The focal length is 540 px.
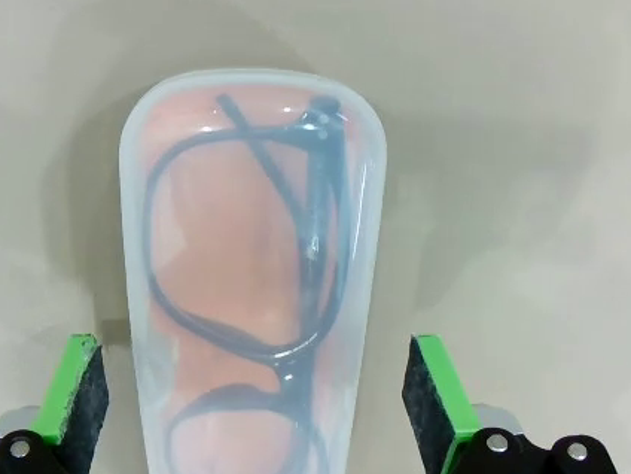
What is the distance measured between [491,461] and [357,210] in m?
0.08

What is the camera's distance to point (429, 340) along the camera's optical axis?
5.28 inches

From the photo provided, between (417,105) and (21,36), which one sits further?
(417,105)

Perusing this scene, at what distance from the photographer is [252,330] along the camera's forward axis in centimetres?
15.2

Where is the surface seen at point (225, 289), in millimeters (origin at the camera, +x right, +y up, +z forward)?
(-25, -15, 146)

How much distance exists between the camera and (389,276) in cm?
16.4

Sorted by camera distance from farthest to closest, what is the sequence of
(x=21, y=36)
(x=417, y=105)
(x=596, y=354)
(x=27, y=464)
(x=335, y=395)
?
(x=596, y=354), (x=335, y=395), (x=417, y=105), (x=21, y=36), (x=27, y=464)

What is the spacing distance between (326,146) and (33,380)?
0.12 metres

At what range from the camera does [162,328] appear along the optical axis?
147mm

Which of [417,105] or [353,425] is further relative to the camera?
[353,425]

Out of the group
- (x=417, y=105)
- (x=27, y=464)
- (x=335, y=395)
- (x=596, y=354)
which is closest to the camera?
(x=27, y=464)

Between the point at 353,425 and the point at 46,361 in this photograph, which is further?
the point at 353,425

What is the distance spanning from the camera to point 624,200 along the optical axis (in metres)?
0.17

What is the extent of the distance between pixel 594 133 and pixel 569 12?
0.136 ft

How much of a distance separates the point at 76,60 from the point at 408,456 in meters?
0.18

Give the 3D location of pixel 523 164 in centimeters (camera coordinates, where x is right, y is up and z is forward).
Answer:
(6.5, 2.2, 15.9)

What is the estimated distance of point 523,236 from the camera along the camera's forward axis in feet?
0.56

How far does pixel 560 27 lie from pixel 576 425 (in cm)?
17.5

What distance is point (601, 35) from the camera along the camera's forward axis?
148 millimetres

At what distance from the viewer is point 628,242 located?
18.3 centimetres

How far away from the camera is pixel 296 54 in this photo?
0.434ft

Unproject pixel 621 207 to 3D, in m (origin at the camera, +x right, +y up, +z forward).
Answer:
(0.112, 0.009, 0.175)

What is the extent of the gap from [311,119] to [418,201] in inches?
1.67
